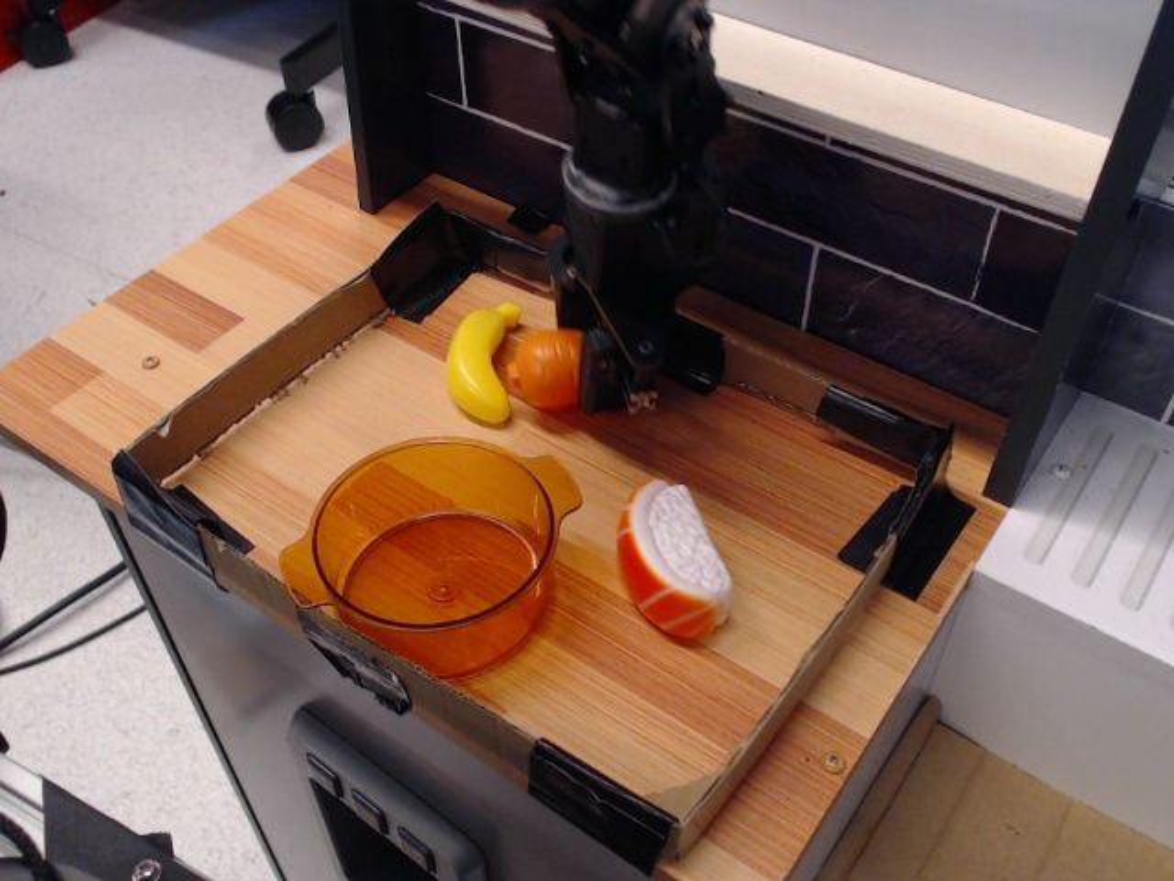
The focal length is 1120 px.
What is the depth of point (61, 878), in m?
0.26
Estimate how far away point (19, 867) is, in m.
0.26
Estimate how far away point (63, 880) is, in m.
0.26
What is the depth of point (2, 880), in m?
0.26
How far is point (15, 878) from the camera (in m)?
0.26
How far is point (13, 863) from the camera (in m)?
0.26
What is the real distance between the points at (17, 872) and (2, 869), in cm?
0.4
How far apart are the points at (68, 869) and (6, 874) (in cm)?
1.4
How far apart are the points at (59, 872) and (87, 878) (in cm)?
0.7
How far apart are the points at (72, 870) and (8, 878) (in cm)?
1.4
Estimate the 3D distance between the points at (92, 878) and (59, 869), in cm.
0.9
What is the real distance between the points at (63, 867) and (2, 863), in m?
0.01
